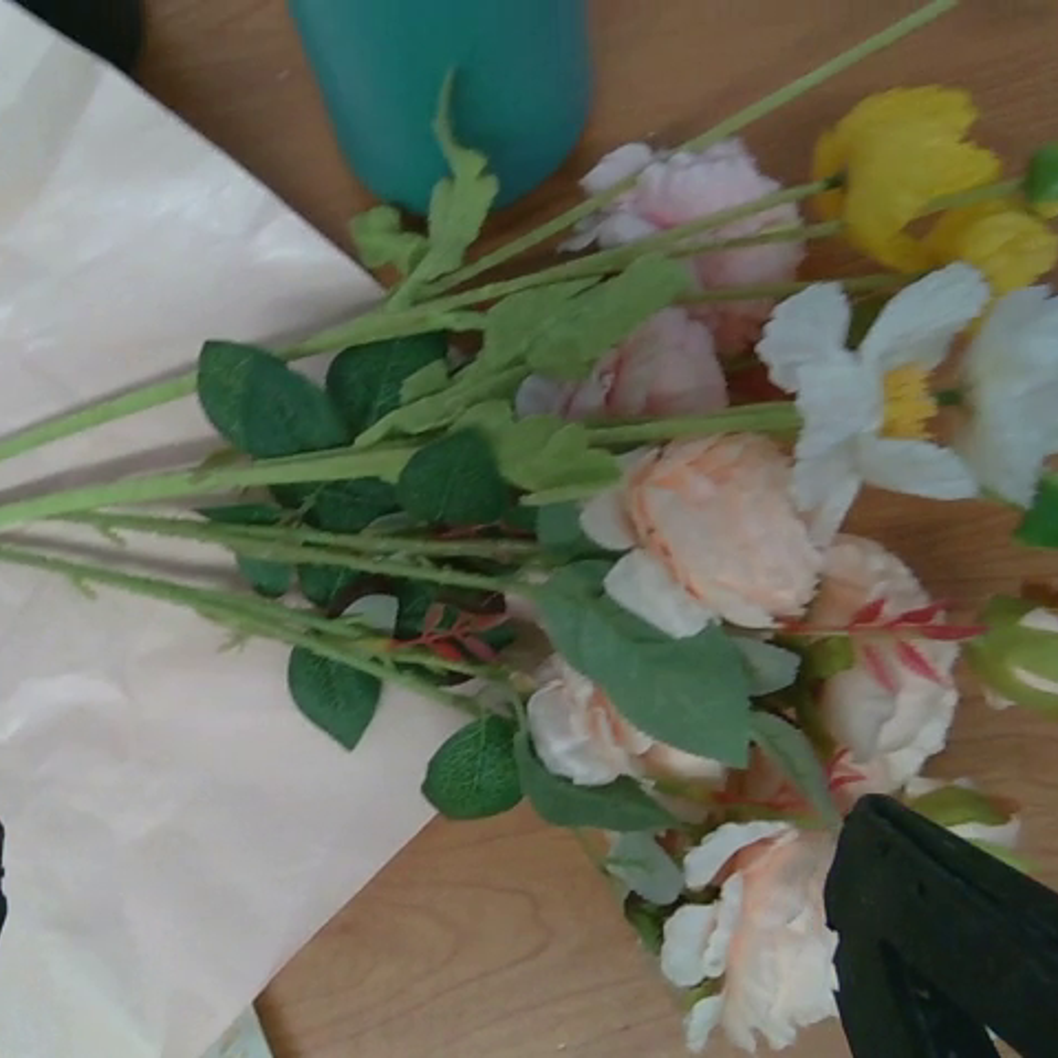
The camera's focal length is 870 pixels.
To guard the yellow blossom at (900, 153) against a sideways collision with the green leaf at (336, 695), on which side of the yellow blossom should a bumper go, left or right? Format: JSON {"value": "left"}
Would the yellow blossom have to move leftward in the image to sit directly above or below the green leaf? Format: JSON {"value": "yes"}
